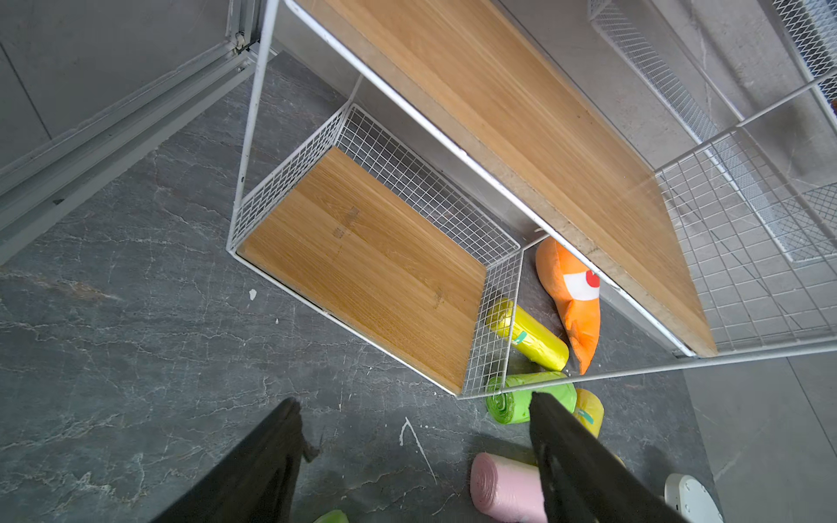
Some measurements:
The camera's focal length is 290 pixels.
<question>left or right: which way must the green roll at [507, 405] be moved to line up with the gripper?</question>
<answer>left</answer>
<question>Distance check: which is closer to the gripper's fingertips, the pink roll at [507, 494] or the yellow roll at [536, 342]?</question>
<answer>the pink roll</answer>
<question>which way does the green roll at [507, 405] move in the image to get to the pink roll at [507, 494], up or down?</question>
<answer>down</answer>
